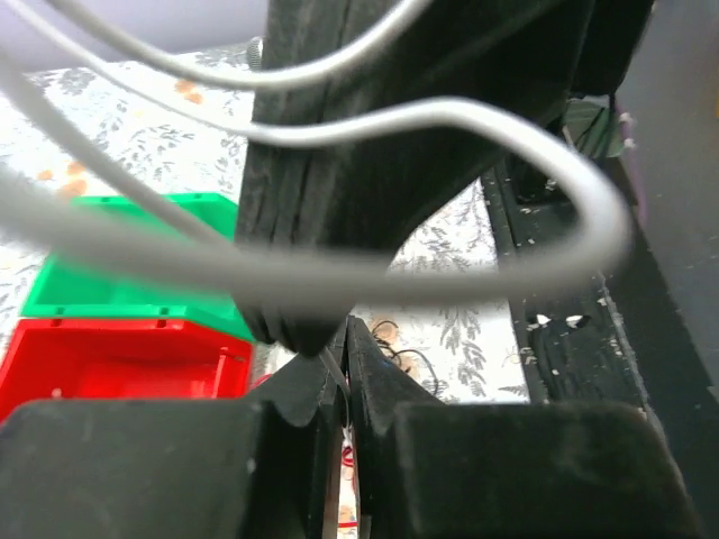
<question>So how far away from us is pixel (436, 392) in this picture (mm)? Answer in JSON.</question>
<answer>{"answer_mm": 82}</answer>
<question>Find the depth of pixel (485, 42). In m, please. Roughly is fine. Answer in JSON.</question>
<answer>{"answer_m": 0.07}</answer>
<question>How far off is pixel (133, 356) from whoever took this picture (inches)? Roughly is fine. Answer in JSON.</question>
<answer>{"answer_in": 15}</answer>
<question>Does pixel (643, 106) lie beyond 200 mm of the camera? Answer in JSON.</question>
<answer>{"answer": true}</answer>
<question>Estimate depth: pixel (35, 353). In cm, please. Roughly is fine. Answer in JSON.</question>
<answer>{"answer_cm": 35}</answer>
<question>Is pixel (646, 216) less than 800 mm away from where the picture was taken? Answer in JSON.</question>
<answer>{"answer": true}</answer>
